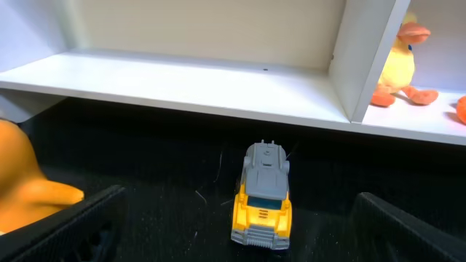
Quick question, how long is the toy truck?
10.8 centimeters

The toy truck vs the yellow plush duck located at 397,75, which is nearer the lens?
The toy truck

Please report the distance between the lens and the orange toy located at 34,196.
19.5 centimeters

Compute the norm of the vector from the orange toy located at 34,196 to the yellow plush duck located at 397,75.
43.5 centimeters

